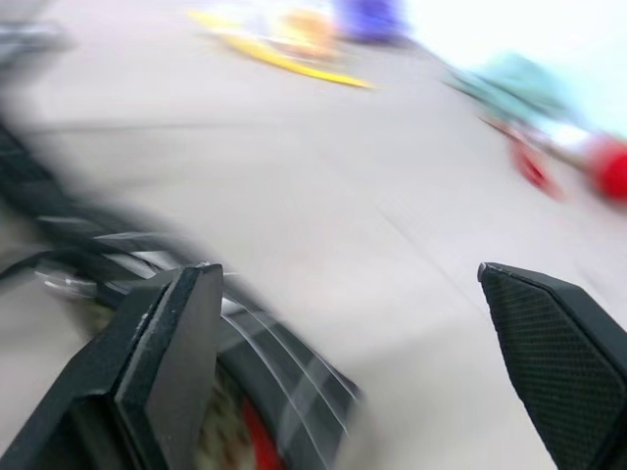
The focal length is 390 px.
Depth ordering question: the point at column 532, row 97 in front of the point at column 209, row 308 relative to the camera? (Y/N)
N.

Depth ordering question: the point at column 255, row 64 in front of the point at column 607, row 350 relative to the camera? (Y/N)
N.

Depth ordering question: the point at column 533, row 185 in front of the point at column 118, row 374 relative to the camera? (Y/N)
N.

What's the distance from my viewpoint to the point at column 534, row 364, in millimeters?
Roughly 80 millimeters.

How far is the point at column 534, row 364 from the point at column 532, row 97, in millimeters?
Looks like 606 millimeters.

